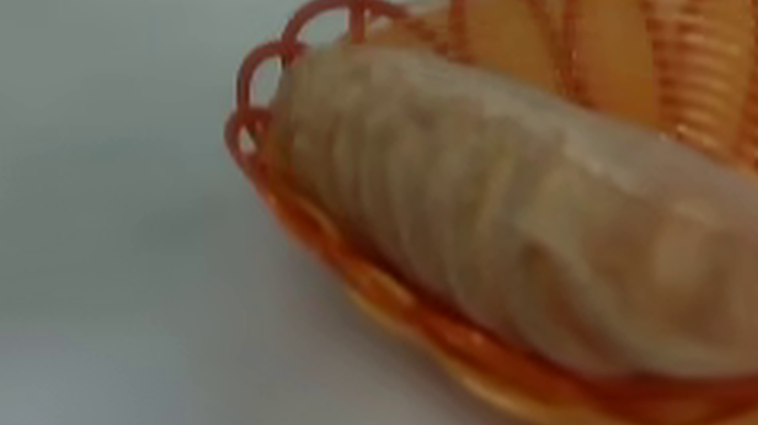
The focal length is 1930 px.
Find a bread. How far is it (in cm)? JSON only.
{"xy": [580, 231], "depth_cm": 33.3}
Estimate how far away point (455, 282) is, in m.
0.363
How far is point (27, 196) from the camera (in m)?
0.488
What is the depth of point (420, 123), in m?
0.377
